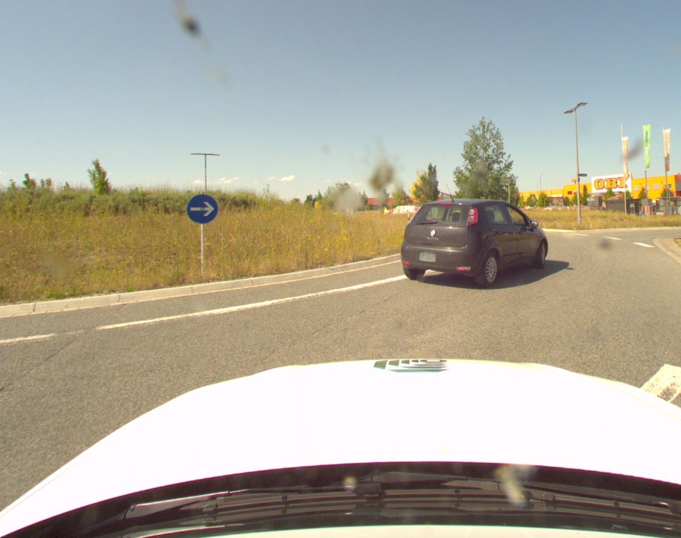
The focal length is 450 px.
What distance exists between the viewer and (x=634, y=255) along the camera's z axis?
10.3m

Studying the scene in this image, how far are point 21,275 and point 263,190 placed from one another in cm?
972

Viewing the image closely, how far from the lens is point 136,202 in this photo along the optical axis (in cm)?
1441

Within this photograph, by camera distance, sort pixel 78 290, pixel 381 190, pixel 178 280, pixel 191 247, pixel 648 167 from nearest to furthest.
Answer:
pixel 78 290, pixel 178 280, pixel 191 247, pixel 648 167, pixel 381 190

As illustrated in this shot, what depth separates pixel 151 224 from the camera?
12.7 metres

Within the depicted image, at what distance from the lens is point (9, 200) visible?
13483mm

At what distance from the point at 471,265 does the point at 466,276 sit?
192 mm

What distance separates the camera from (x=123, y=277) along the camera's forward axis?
833cm

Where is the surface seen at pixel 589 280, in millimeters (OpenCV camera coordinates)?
(4378, 234, 7467)

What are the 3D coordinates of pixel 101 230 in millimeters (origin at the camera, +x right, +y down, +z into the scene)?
(-5630, -1011, 11685)

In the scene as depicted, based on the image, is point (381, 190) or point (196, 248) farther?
point (381, 190)

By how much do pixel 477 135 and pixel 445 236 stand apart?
142ft

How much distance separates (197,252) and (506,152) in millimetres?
41995

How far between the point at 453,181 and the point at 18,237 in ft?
142

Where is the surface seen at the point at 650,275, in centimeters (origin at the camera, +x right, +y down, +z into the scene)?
(572, 17, 766)

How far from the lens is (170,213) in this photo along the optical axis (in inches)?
574

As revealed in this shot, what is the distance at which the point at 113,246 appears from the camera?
10873 mm

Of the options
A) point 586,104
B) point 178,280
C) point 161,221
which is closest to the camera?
point 178,280

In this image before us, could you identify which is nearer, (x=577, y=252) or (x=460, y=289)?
(x=460, y=289)

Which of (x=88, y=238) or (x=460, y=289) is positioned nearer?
(x=460, y=289)

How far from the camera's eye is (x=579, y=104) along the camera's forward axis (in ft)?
73.1

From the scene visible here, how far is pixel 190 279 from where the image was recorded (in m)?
8.72

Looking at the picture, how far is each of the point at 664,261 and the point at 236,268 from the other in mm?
9240
